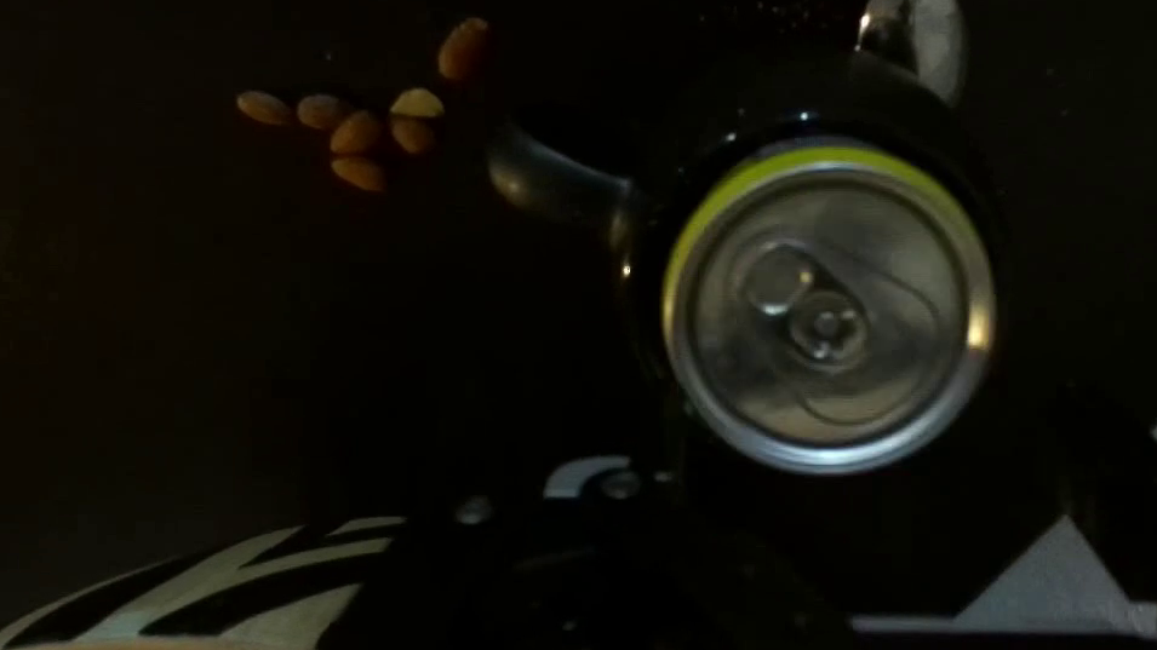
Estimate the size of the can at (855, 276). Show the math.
Physical size ~ 7.6 cm
Edge pixels: (718, 436), (938, 180)
Apparent size = sqrt((938 - 718)**2 + (436 - 180)**2) = 338 px
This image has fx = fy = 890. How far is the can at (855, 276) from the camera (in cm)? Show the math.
Distance = focal length * physical size / apparent size = 890 * 7.6 / 338 = 20.0 cm
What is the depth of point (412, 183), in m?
0.302
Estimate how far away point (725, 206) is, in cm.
18.4
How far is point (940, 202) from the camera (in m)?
0.188
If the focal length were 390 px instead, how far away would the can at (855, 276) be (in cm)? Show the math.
Distance = focal length * physical size / apparent size = 390 * 7.6 / 338 = 8.8 cm
